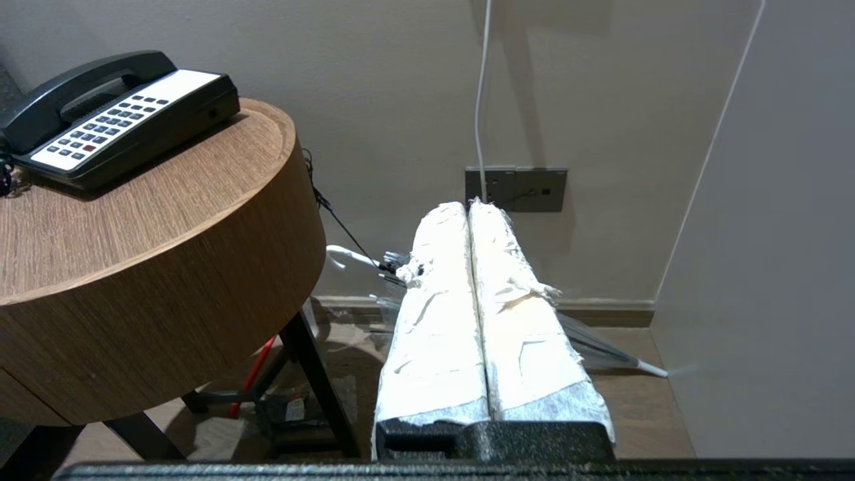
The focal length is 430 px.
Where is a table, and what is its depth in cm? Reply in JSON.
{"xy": [154, 293], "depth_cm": 34.8}
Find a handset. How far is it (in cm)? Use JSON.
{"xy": [80, 83], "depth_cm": 47.9}
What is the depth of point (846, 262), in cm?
42.7
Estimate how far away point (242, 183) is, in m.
0.421
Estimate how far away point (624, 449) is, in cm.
77.0
